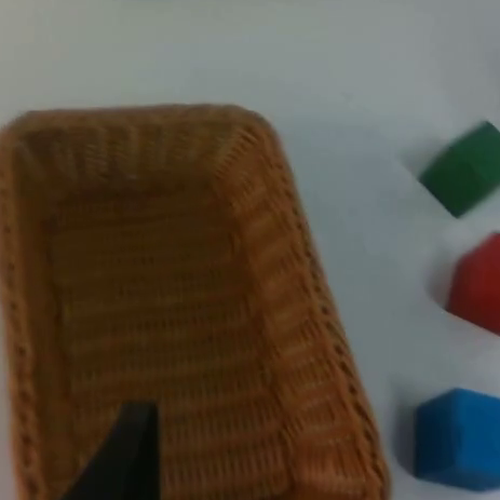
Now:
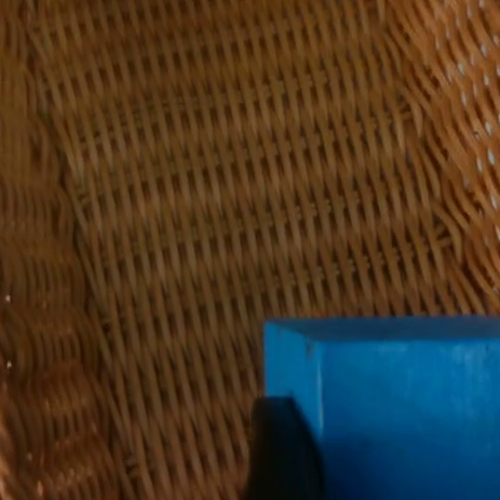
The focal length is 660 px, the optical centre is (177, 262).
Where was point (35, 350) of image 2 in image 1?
[49, 407]
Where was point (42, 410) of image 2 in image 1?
[50, 440]
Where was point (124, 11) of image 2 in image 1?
[100, 232]
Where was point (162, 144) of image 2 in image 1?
[116, 306]
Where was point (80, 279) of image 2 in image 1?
[65, 377]
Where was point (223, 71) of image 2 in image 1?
[151, 271]
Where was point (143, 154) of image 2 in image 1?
[105, 311]
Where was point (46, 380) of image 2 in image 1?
[52, 425]
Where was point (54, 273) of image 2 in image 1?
[55, 371]
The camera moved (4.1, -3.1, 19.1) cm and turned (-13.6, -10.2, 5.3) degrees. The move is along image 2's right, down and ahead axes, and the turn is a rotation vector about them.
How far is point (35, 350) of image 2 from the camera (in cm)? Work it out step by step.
Match in image 1: (49, 407)
Lens distortion: small
Corrected for the turn = (49, 407) rotated by (13.6, 10.2, -5.3) degrees = (176, 252)
Parallax in x = 176 − 35 = 141 px
Pixels from centre = 176 − 177 = -1 px
Depth = (focal length × move right − pixels from centre × move ahead) ÷ parallax = (660 × 4.1 − (-1) × 19.1) ÷ 141 = (2706 − (-19.1)) ÷ 141 = 2725.1 ÷ 141 = 19.3 cm
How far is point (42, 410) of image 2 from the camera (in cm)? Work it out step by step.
Match in image 1: (50, 440)
Lens distortion: small
Corrected for the turn = (50, 440) rotated by (13.6, 10.2, -5.3) degrees = (181, 283)
Parallax in x = 181 − 42 = 139 px
Pixels from centre = 181 − 177 = 4 px
Depth = (focal length × move right − pixels from centre × move ahead) ÷ parallax = (660 × 4.1 − 4 × 19.1) ÷ 139 = (2706 − 76.4) ÷ 139 = 2629.6 ÷ 139 = 18.9 cm
